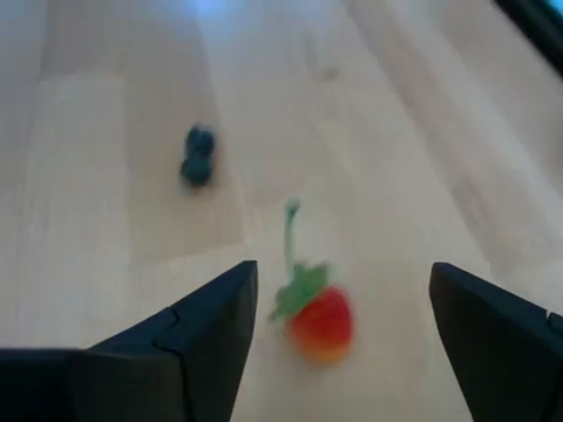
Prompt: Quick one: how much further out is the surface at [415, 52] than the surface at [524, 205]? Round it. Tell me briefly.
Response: 0.06 m, approximately.

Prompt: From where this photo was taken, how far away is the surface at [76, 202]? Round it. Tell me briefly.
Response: Somewhere near 0.18 m.

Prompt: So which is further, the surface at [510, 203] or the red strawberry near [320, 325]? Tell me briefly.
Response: It's the surface at [510, 203].

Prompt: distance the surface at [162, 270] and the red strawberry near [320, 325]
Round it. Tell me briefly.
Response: 0.07 m

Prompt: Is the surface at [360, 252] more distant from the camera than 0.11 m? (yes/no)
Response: yes

